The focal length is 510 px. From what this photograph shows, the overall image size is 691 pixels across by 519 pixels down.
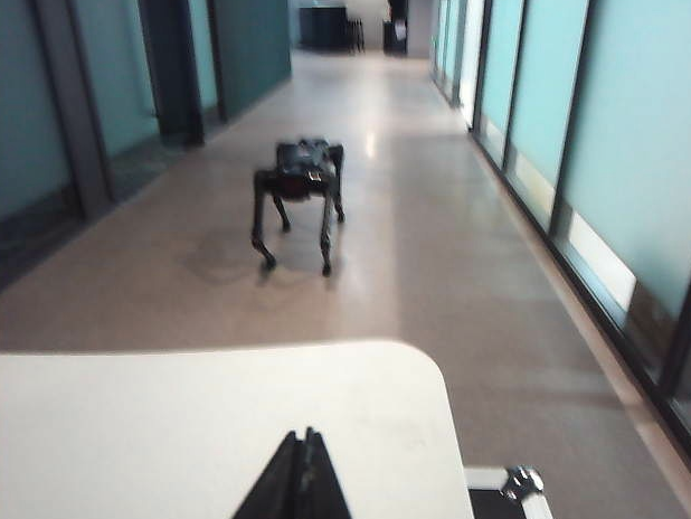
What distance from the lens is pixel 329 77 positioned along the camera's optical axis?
4845 mm

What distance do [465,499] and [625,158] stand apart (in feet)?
4.467

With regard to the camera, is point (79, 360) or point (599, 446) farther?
point (599, 446)

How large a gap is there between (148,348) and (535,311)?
1.147 m

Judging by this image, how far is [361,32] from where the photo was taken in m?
5.661

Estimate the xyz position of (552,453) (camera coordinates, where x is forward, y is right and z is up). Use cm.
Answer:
(108.9, 44.4, -41.5)

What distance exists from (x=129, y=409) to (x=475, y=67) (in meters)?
3.230

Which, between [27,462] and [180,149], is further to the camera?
[180,149]

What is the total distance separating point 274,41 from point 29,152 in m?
2.856

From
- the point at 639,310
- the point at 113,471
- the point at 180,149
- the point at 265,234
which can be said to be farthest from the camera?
the point at 180,149

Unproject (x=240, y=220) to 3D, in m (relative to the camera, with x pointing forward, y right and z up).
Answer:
(2.175, -0.446, 0.165)

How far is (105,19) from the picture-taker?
7.075ft

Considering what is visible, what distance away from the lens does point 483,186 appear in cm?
249.9

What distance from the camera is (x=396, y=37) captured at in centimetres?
561.4

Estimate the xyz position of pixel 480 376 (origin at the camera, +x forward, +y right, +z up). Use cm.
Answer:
(131.5, 34.9, -30.3)

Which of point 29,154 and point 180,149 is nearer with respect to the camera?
point 29,154

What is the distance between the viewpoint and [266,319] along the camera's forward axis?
5.091ft

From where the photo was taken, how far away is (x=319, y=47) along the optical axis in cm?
571.2

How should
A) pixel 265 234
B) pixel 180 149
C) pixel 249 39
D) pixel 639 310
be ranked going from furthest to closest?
pixel 249 39 → pixel 180 149 → pixel 265 234 → pixel 639 310

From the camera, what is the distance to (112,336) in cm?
147.8

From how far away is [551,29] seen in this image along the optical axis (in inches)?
75.89

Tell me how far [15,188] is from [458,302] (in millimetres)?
1517

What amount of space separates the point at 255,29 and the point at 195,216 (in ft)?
7.200
